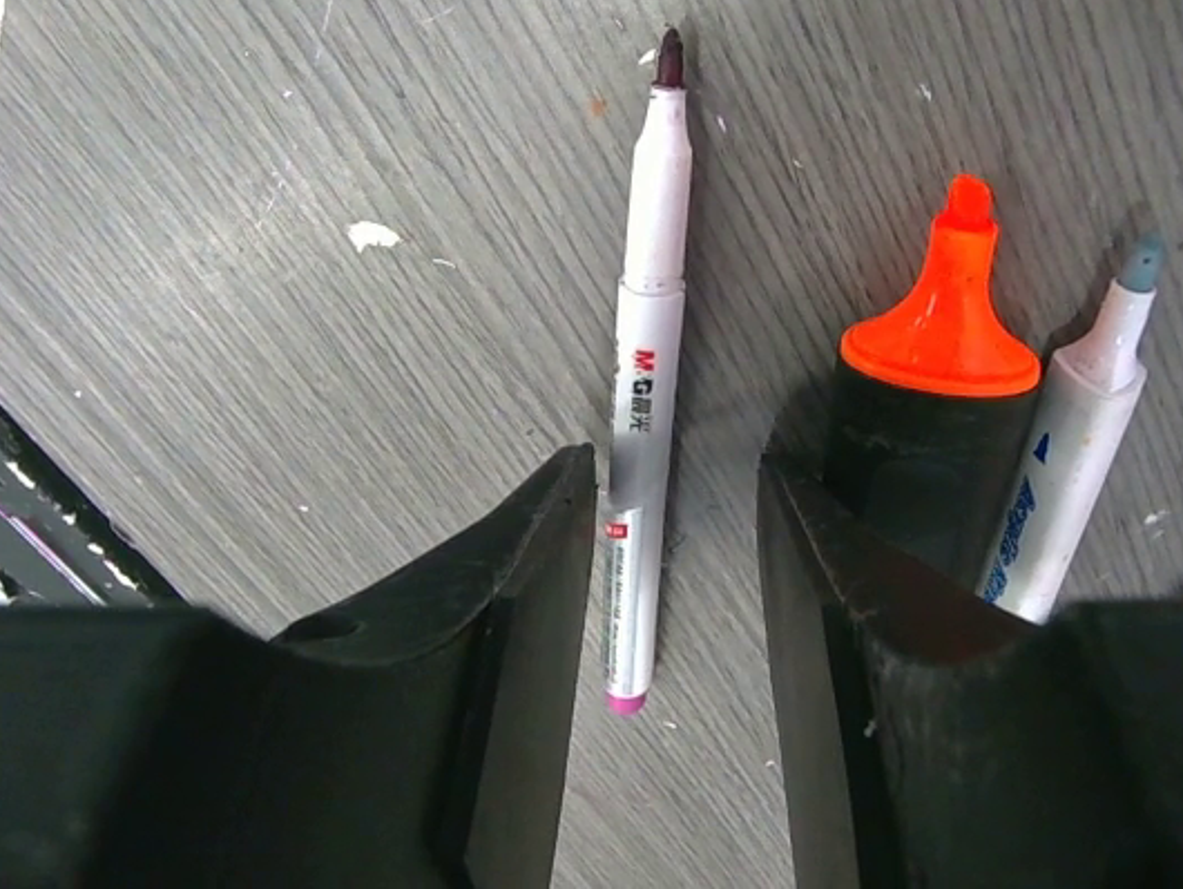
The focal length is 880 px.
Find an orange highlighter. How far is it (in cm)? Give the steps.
Pixel: (934, 385)
Edge pixels: (843, 342), (1033, 400)
Apparent span = √((1033 - 843)² + (400 - 342)²) = 199 px
Actual span ≈ 2.7 cm
Depth = focal length × actual span / apparent span = 880 × 2.7 / 199 = 11.9 cm
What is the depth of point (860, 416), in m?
0.12
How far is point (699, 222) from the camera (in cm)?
12.9
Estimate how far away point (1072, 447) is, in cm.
12.4
